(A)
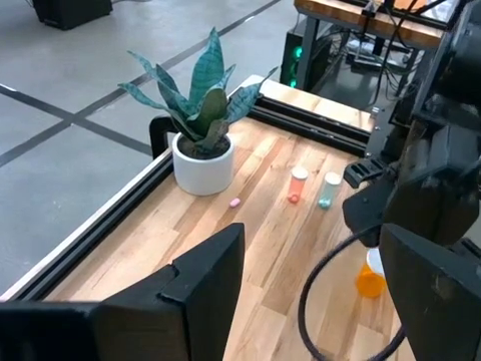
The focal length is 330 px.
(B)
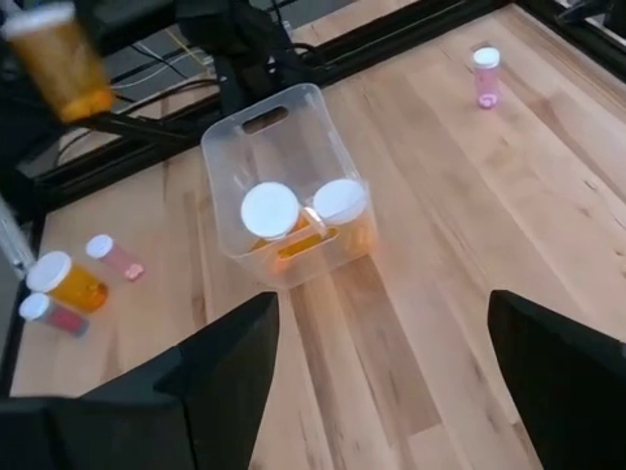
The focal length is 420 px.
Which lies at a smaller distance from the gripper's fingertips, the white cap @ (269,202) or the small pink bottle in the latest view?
the white cap
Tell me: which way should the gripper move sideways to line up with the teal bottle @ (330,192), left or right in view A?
right
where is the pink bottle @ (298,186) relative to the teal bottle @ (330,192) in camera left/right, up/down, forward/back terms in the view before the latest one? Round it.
left by 5 cm, up by 1 cm and back by 1 cm
